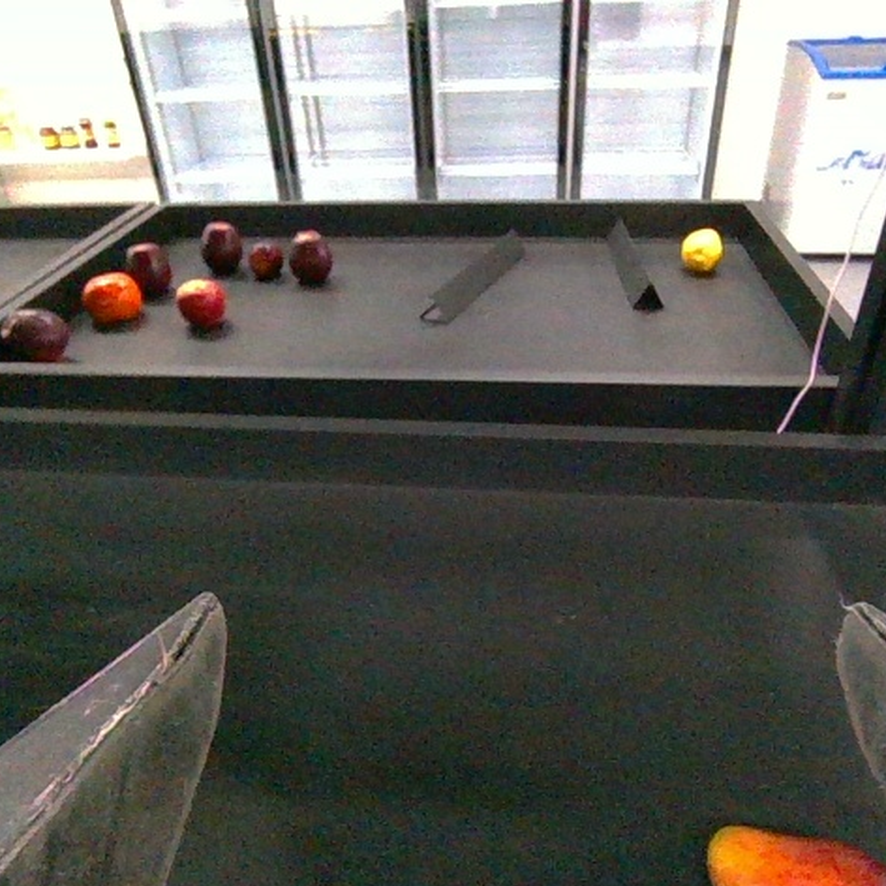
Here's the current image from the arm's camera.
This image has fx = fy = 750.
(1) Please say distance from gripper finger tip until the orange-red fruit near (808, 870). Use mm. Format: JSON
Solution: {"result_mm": 440}
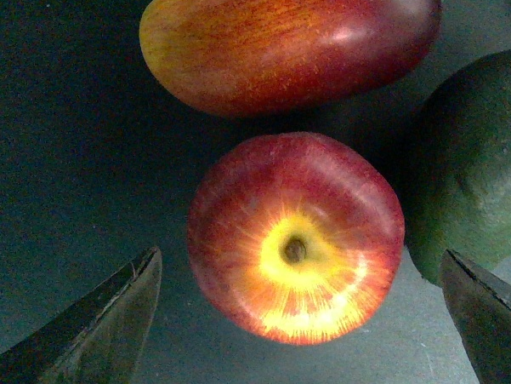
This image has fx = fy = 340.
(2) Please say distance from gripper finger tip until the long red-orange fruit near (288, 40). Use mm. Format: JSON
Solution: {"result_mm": 70}
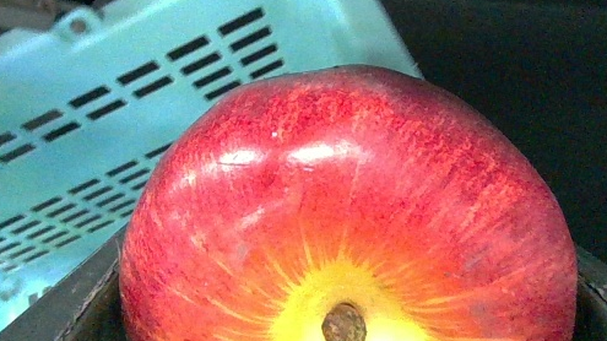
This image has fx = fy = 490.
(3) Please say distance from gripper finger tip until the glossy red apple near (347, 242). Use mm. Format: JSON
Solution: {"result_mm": 38}
